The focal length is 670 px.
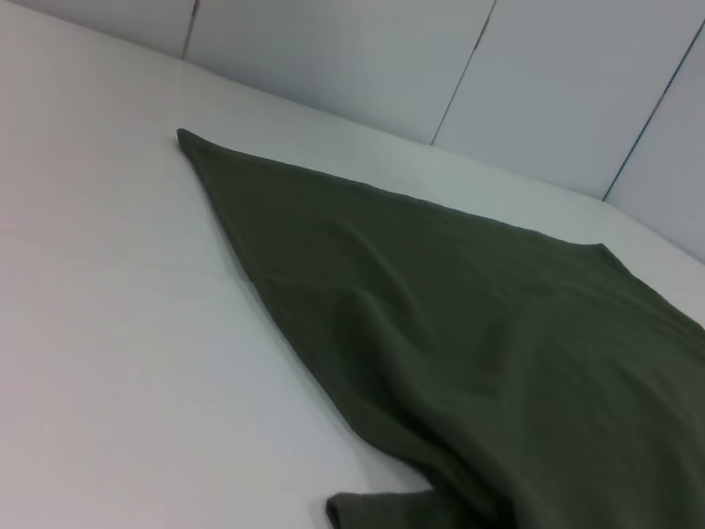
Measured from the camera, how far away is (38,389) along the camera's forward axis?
0.25 meters

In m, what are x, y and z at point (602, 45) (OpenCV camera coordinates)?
(0.406, -0.354, 1.070)

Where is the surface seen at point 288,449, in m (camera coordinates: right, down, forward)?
(-0.023, 0.072, 0.269)

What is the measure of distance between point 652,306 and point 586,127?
541 mm

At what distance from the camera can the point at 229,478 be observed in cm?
24.1

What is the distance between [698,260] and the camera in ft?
3.44

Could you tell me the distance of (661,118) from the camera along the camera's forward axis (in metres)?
1.16

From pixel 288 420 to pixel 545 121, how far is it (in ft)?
3.08

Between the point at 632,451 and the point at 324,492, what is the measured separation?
0.689 feet

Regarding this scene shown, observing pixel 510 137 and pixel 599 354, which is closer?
pixel 599 354

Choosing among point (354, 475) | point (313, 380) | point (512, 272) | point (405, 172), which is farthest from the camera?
point (405, 172)

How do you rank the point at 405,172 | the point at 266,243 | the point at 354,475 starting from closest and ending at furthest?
the point at 354,475 → the point at 266,243 → the point at 405,172

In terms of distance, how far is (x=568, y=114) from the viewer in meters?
1.11

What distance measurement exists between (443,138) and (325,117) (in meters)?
0.22

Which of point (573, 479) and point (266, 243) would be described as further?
point (266, 243)

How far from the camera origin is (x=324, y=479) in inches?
10.27

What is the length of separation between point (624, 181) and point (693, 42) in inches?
9.80

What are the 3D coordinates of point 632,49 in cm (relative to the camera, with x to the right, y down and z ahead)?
(46.4, -35.6, 109.3)

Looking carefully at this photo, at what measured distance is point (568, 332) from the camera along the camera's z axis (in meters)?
0.52

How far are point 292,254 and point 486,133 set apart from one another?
27.75 inches

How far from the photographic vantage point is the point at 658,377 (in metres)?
0.51

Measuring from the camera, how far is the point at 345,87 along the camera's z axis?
37.67 inches

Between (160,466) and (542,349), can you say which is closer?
(160,466)
